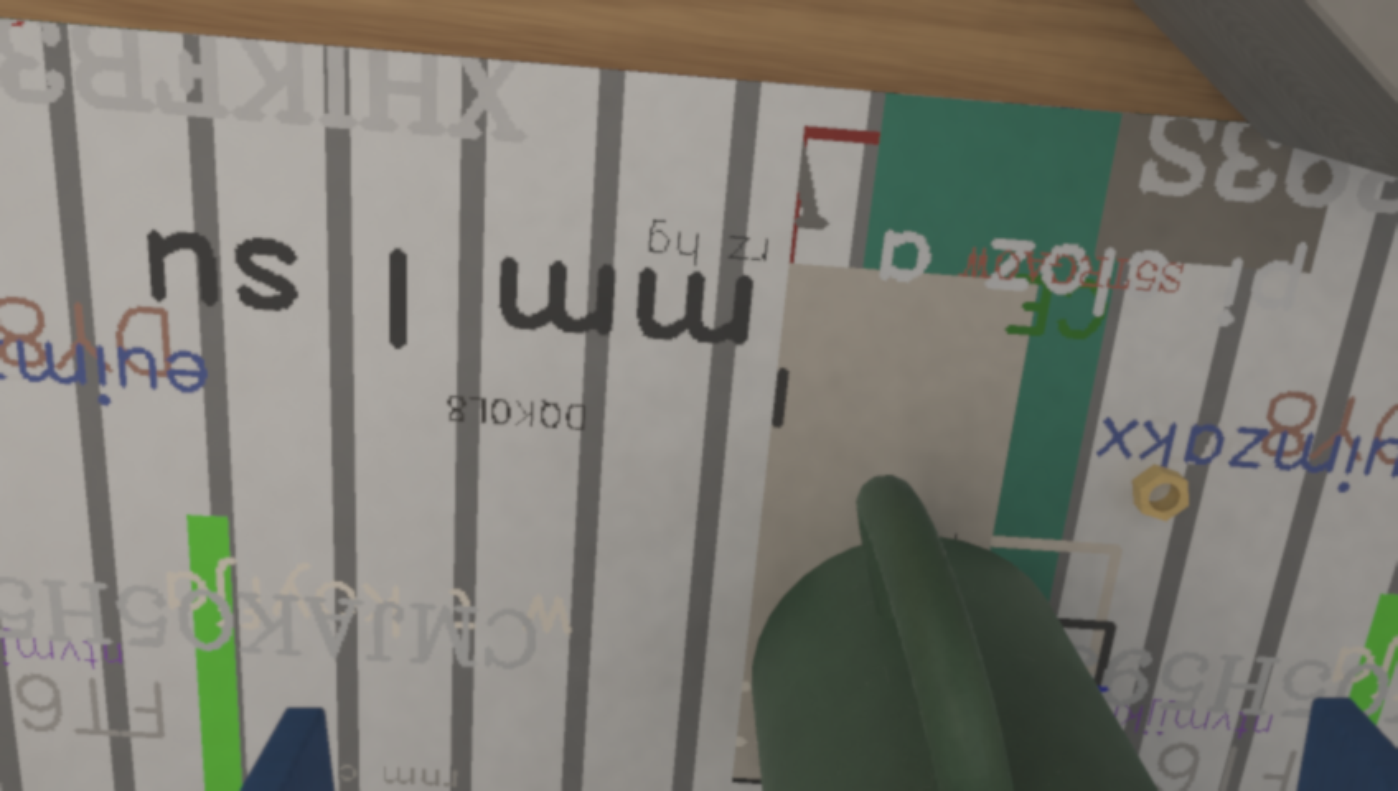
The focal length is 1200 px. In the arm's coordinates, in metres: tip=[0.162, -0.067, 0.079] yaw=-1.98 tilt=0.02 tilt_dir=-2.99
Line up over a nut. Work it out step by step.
Nut: at (1169, 501)
Spot straight below the gripper: (736, 311)
Gap right in the picture ≈ 0.090 m
Gap up in the picture ≈ -0.041 m
Picture right, in the arm's axes = (cos(yaw), sin(yaw)) = (cos(-1.98), sin(-1.98)) = (-0.398, -0.917)
Picture up, in the arm's axes = (-sin(yaw), cos(yaw)) = (0.917, -0.398)
Move = gap right × picture right + gap up × picture up = 0.090 × (-0.398, -0.917) + (-0.041) × (0.917, -0.398) = (-0.073, -0.066) m
New position = tip + move = (0.162, -0.067) + (-0.073, -0.066) = (0.089, -0.133) m
Length of the move = √((-0.073)² + (-0.066)²) = 0.098 m
Lined up to begin with (within 0.02 m)? 0.098 ≥ 0.02, so no
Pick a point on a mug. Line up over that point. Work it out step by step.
Mug: at (863, 686)
Spot straight below the gripper: (736, 311)
Gap right in the picture ≈ 0.020 m
Gap up in the picture ≈ -0.053 m
Picture right, in the arm's axes = (cos(yaw), sin(yaw)) = (cos(-1.98), sin(-1.98)) = (-0.398, -0.917)
Picture up, in the arm's axes = (-sin(yaw), cos(yaw)) = (0.917, -0.398)
Move = gap right × picture right + gap up × picture up = 0.020 × (-0.398, -0.917) + (-0.053) × (0.917, -0.398) = (-0.057, 0.003) m
New position = tip + move = (0.162, -0.067) + (-0.057, 0.003) = (0.105, -0.064) m
Length of the move = √((-0.057)² + 0.003²) = 0.057 m
Lined up to begin with (within 0.02 m)? 0.057 ≥ 0.02, so no
